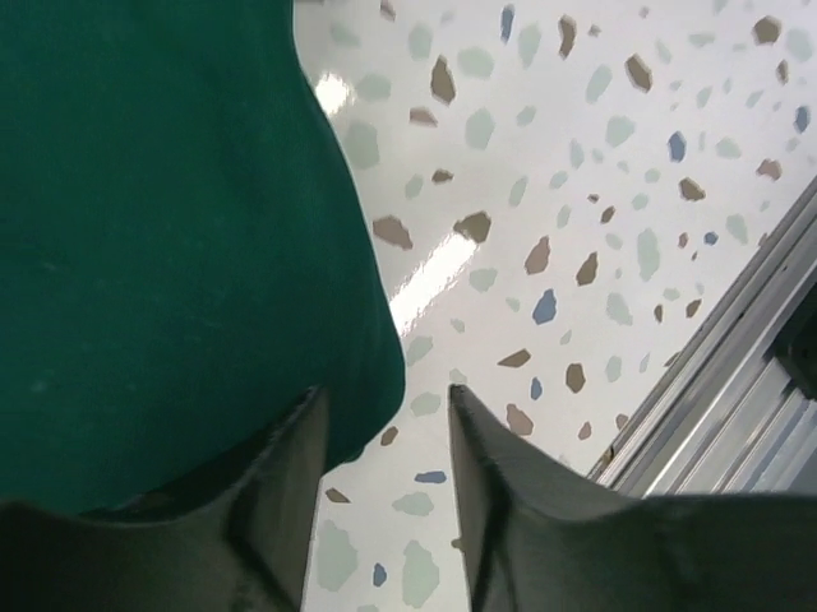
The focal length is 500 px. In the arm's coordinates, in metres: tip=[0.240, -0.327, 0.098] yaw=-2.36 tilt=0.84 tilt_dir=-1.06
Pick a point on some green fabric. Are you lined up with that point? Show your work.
Green fabric: at (192, 281)
Spot straight below the gripper: (368, 375)
Offset right in the picture ≈ -0.057 m
Offset up in the picture ≈ 0.034 m
Picture right, in the arm's axes = (cos(yaw), sin(yaw)) = (cos(-2.36), sin(-2.36)) = (-0.710, -0.704)
Picture up, in the arm's axes = (-sin(yaw), cos(yaw)) = (0.704, -0.710)
Move = offset right × picture right + offset up × picture up = -0.057 × (-0.710, -0.704) + 0.034 × (0.704, -0.710) = (0.064, 0.016) m
Goal = tip + move = (0.240, -0.327) + (0.064, 0.016) = (0.304, -0.311) m
Length of the move = √(0.064² + 0.016²) = 0.066 m
Lined up (within 0.02 m)? 0.066 ≥ 0.02, so no
